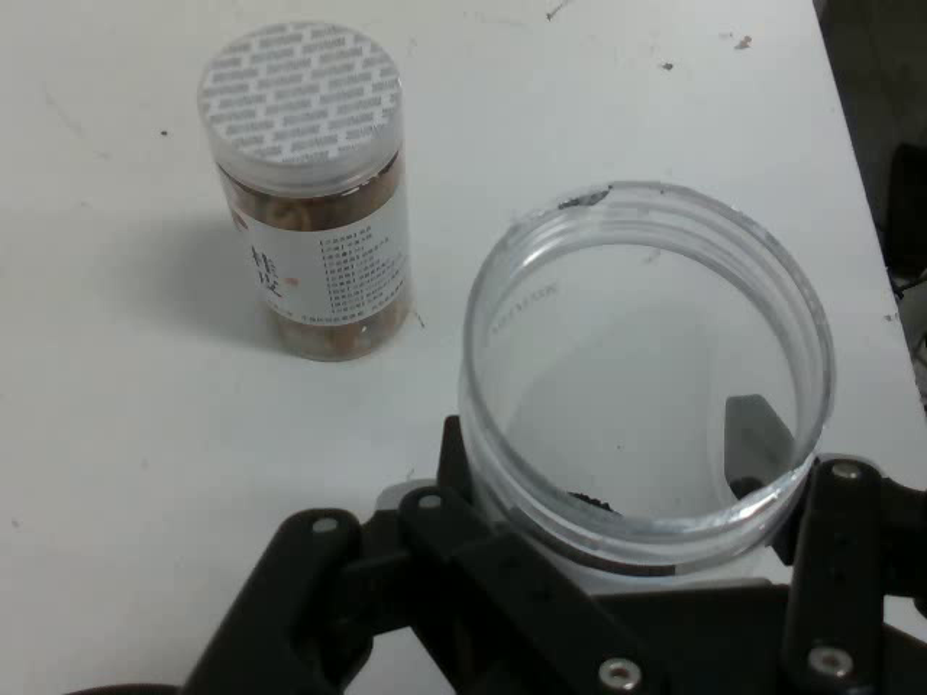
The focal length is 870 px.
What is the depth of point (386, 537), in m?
0.143
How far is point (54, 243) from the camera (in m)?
0.389
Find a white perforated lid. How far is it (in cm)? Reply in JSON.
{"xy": [300, 97], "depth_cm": 27.6}
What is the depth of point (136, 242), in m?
0.391
